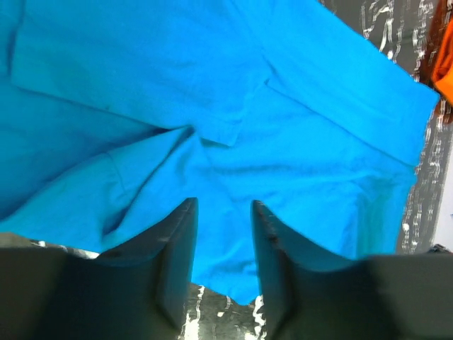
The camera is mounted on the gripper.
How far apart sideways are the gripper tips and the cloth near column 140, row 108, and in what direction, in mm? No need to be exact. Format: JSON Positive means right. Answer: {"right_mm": -60}
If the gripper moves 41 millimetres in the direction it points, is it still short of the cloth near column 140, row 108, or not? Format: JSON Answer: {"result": true}
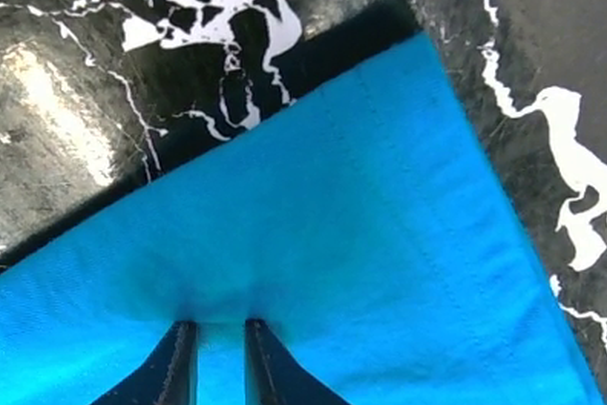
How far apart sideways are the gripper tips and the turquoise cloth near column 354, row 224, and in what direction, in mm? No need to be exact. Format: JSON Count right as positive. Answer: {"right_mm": 29}
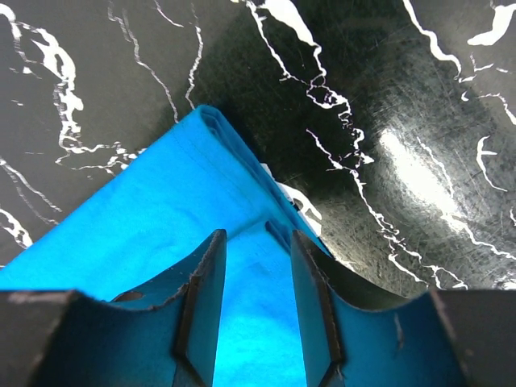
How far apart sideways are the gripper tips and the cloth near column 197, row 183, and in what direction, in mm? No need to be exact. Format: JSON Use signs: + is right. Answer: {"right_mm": -31}
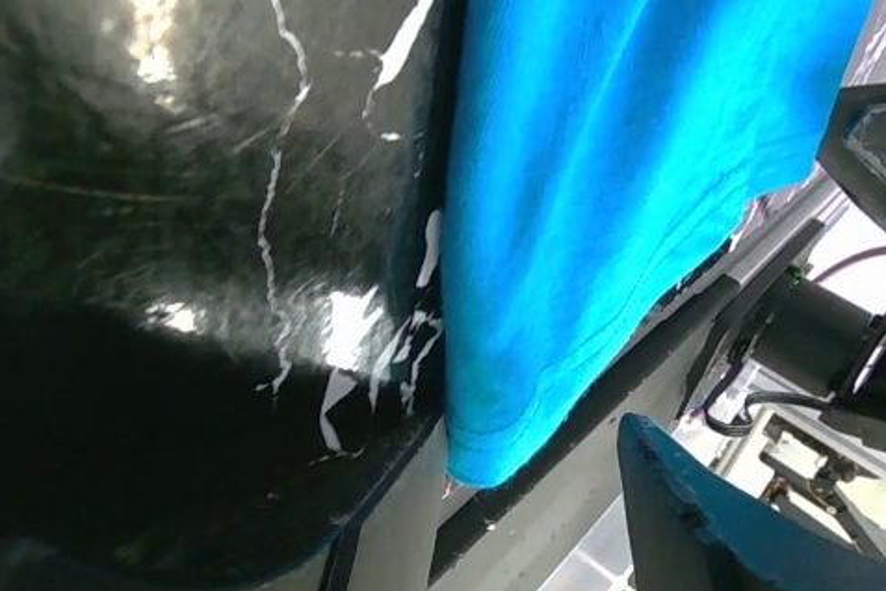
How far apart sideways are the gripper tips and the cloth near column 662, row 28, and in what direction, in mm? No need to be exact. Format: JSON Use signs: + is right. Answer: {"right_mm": 23}
